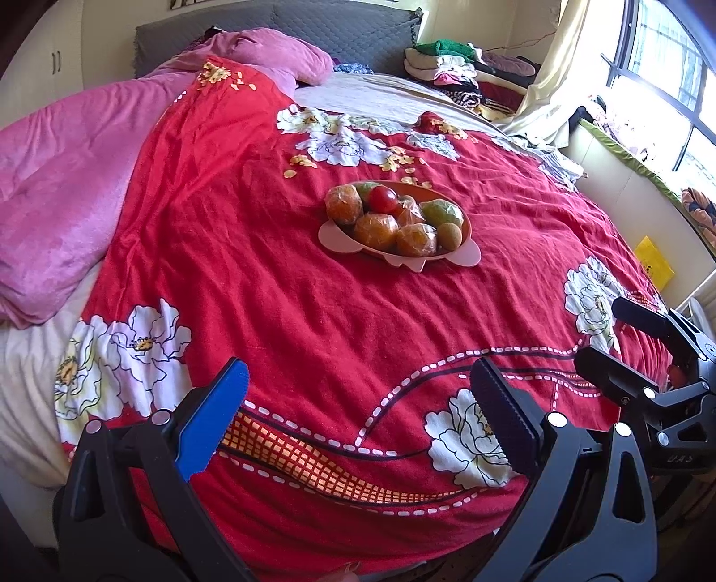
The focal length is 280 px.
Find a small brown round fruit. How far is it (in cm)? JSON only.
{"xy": [449, 235], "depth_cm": 25.0}
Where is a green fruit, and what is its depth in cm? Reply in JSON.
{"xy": [442, 214], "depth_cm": 26.7}
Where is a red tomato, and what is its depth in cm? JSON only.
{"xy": [383, 199], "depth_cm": 25.8}
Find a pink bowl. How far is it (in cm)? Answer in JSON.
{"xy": [333, 233], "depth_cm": 25.4}
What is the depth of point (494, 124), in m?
1.404
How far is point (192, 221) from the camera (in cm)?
25.4
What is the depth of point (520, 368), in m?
0.198
